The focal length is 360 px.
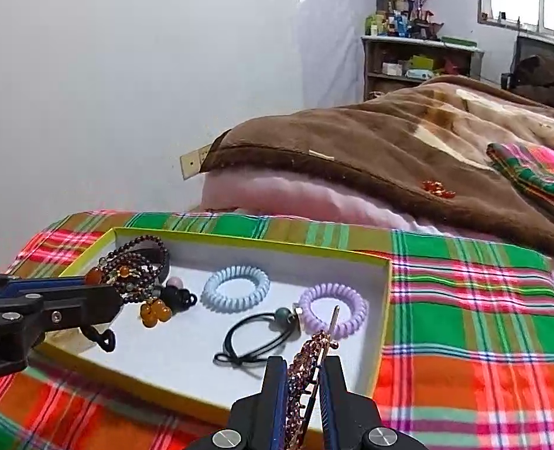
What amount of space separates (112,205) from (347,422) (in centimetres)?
114.3

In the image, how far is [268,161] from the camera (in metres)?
0.540

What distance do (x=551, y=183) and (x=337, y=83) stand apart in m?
1.662

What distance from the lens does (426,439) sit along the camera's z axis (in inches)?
6.53

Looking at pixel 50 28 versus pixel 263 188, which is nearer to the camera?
pixel 263 188

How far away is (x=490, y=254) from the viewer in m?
0.312

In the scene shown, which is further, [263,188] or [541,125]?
[541,125]

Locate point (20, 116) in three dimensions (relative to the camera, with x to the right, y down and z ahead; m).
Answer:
(-0.679, -0.316, 0.753)

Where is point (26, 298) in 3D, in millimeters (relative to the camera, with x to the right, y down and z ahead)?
(-100, 24, 115)

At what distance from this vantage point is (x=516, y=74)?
1747mm

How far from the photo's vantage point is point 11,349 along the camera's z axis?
86 millimetres

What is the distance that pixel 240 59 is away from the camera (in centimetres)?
134.9

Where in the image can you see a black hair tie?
(256, 339)

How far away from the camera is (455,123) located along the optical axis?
753 mm

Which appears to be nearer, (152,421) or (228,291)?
(152,421)

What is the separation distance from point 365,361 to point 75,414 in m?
0.206

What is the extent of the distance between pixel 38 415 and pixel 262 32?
60.56 inches

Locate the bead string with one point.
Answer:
[133,268]

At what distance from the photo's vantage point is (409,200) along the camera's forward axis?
462 mm
